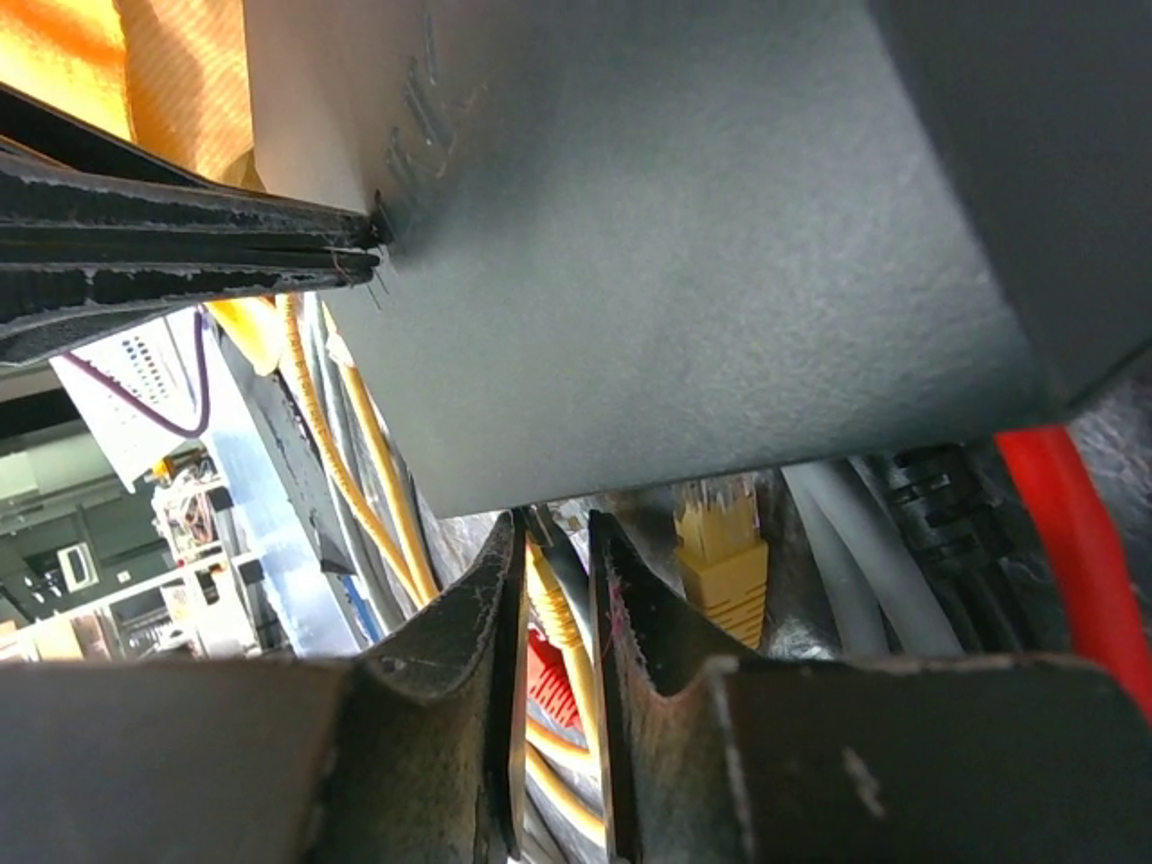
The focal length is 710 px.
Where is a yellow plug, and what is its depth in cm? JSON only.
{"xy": [722, 553], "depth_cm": 11.2}
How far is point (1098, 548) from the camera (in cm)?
6.6
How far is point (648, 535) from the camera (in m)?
0.140
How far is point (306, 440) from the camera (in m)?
0.406
